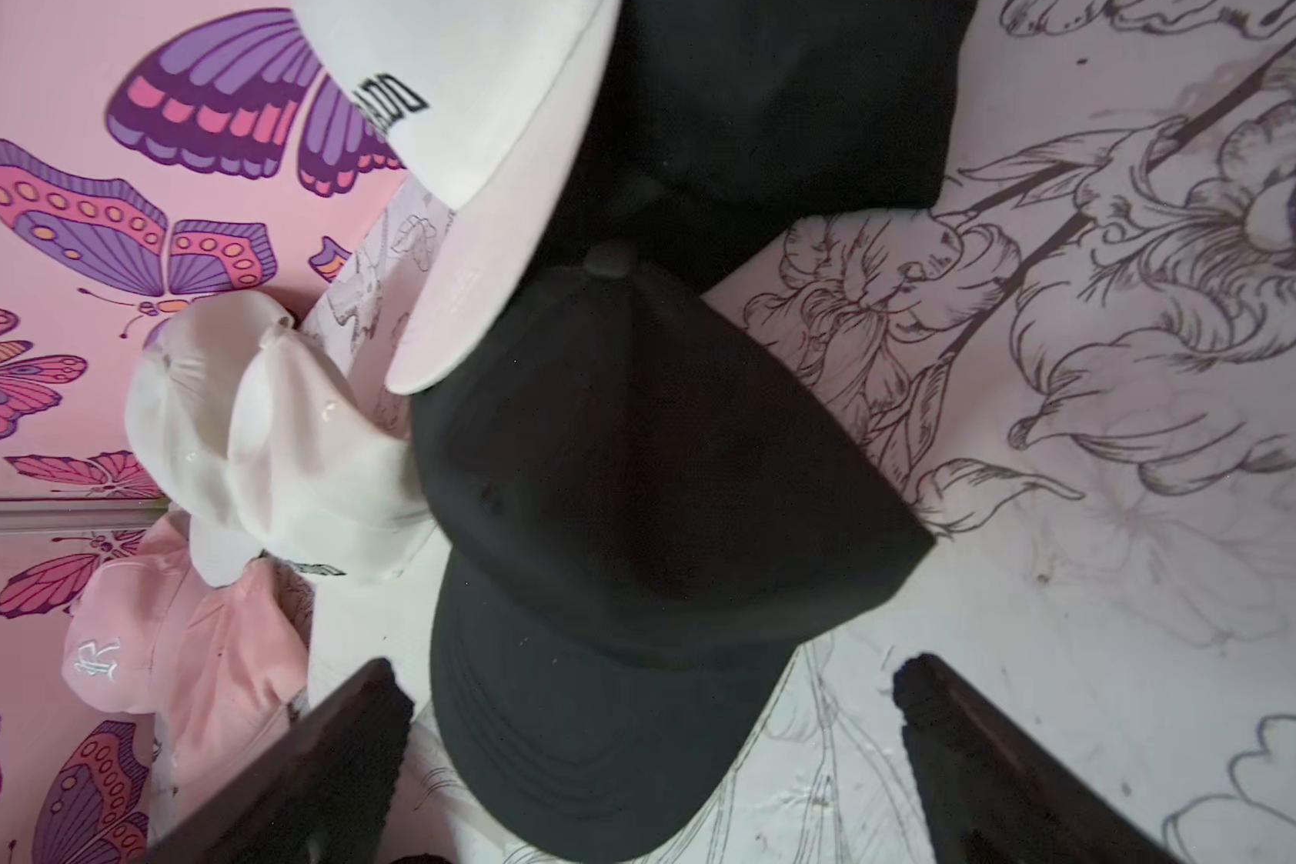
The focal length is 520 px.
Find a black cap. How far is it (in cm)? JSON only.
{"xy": [669, 515], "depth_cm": 12.5}
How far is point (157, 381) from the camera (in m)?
0.416
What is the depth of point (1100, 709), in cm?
12.4
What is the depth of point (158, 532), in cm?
57.7
